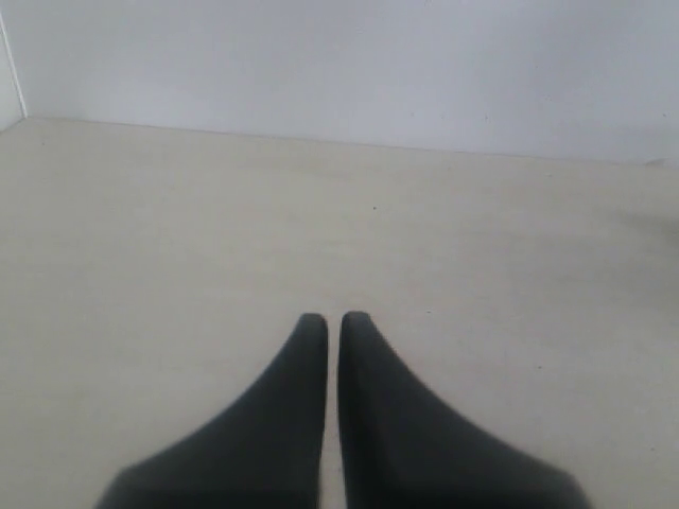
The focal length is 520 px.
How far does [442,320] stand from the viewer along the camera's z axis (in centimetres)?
41.3

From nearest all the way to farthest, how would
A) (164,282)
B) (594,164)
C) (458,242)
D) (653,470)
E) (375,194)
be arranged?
(653,470) < (164,282) < (458,242) < (375,194) < (594,164)

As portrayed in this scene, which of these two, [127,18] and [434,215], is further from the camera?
[127,18]

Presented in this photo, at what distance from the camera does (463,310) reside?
0.42 meters

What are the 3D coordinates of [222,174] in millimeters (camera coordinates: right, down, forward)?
(-135, -67, 614)

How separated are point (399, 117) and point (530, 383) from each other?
0.41 metres

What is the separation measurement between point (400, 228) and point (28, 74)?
1.766ft

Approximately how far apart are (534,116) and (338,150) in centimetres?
24.9

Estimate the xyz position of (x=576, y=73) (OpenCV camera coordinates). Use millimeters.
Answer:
(283, -187, 623)

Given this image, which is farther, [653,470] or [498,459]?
[653,470]

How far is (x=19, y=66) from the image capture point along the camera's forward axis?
2.258 ft

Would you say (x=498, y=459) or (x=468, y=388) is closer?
(x=498, y=459)

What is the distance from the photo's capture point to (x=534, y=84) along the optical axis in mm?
634

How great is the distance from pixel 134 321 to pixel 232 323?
0.07 metres

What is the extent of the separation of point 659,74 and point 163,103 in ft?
2.00

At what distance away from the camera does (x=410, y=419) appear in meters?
0.07

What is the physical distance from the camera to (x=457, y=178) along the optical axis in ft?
2.09

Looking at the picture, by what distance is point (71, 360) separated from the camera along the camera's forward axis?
1.175 ft

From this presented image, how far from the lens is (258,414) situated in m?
0.07

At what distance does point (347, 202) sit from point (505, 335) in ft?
0.77

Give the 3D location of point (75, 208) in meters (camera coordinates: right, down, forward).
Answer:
(-0.263, -0.023, 0.530)

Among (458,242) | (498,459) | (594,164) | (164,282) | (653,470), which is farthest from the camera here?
(594,164)

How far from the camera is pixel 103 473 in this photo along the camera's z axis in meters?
0.29
